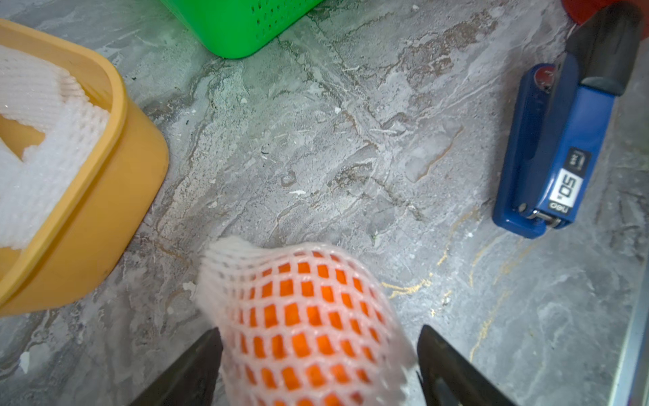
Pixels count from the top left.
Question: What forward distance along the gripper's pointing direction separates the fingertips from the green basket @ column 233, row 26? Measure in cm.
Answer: It's 16 centimeters.

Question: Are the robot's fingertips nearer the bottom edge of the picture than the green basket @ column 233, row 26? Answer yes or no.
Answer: Yes.

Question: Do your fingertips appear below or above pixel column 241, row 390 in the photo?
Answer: The fingertips appear above pixel column 241, row 390 in the photo.

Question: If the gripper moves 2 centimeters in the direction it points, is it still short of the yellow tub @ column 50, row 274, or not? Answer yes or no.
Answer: yes

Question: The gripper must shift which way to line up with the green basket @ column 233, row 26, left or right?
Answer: Left, I think.

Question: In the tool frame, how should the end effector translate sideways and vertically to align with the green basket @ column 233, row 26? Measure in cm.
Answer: You'd move 7 centimeters left and 13 centimeters up.

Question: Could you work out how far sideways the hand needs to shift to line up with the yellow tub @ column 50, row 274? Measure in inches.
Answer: It's 6 inches left.

